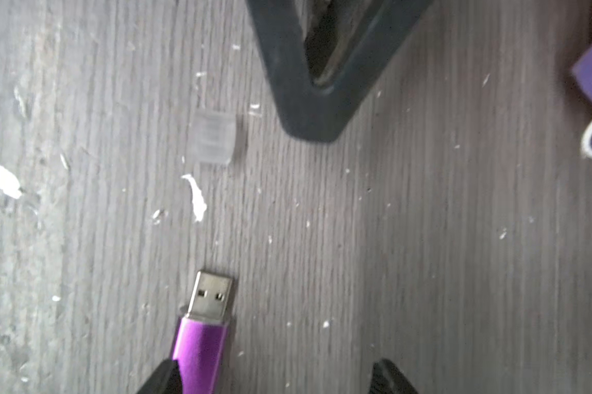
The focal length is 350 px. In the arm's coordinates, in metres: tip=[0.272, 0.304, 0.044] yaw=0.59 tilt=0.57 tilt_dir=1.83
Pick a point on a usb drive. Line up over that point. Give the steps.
Usb drive: at (203, 326)
Going straight down, the gripper lands at: (267, 335)
Error right in the image ≈ -0.022 m
Error up in the image ≈ 0.006 m
Image right, in the arm's axes = (cos(yaw), sin(yaw)) = (cos(0.59), sin(0.59)) = (0.831, 0.556)
Image up, in the arm's axes = (-sin(yaw), cos(yaw)) = (-0.556, 0.831)
Move = error right × image right + error up × image up = -0.022 × (0.831, 0.556) + 0.006 × (-0.556, 0.831) = (-0.022, -0.007) m
Target = tip + move = (0.272, 0.304) + (-0.022, -0.007) = (0.250, 0.297) m
Length of the move = √((-0.022)² + (-0.007)²) = 0.023 m
Lined up already (within 0.02 m)? 0.023 ≥ 0.02, so no
